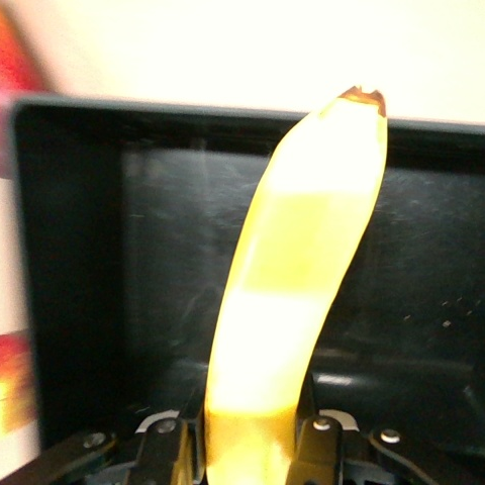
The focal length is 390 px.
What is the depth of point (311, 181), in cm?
10.4
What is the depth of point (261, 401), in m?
0.121
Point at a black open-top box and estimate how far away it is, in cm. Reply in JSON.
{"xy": [473, 278], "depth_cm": 27.0}
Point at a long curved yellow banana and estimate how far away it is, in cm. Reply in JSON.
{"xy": [311, 207], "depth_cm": 10.5}
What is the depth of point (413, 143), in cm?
21.8
